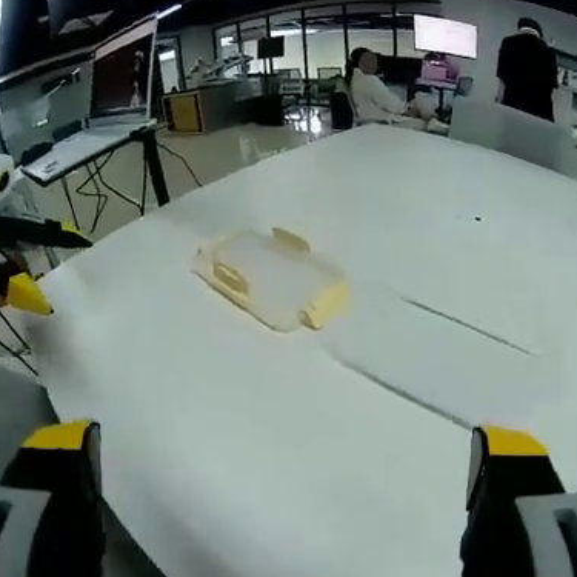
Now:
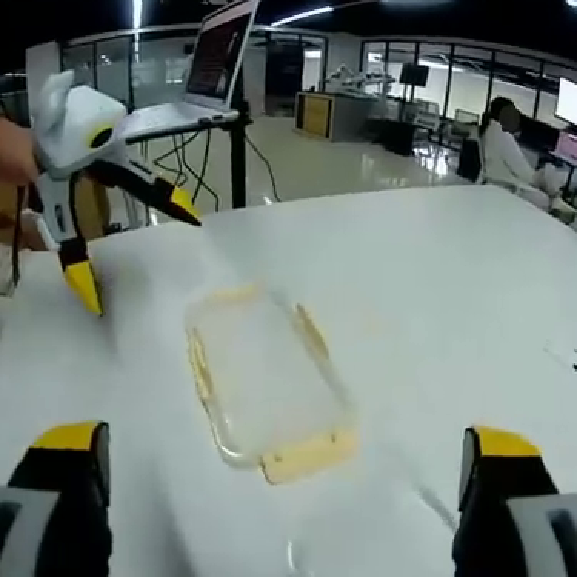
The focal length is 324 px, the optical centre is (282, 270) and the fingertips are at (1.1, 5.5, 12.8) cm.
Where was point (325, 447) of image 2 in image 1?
[335, 295]
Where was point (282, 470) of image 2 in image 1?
[318, 316]
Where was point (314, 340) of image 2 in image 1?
[295, 246]
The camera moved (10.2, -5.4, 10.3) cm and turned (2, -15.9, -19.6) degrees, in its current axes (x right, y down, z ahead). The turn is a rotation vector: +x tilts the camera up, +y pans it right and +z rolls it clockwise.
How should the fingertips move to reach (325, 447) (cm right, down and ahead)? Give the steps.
Match in image 1: (335, 295)
Lens distortion: too large to triangulate
Depth by eye: about 20.3 cm
Right of the camera: about 3.0 cm
Down from the camera: about 12.4 cm
Offset = (right, down, depth) - fingertips = (3.0, 12.4, 20.3) - (1.1, 5.5, 12.8) = (1.9, 6.9, 7.5) cm
Is that point where the fingertips would close? no
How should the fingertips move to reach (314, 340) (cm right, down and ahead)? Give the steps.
Match in image 1: (295, 246)
Lens distortion: small
Without the rotation = (295, 246) rotated by (-2, 15.9, 19.6) degrees = (393, 278)
Shift in x = 393 - 314 = 79 px
Pixels from centre = 393 - 282 = 111 px
Depth = (focal length * move right - pixels from centre * move ahead) / shift = (324 * 10.2 - 111 * 10.3) / 79 = (3304.8 - 1143.3) / 79 = 2161.5 / 79 = 27.4 cm
Right of the camera = (x - centre x) * depth / focal length = (314 - 282) * 27.4 / 324 = 2.7 cm
Down from the camera = (y - centre y) * depth / focal length = (340 - 270) * 27.4 / 324 = 5.9 cm
Offset = (right, down, depth) - fingertips = (2.7, 5.9, 27.4) - (1.1, 5.5, 12.8) = (1.6, 0.4, 14.6) cm
Is that point where the fingertips would close? no
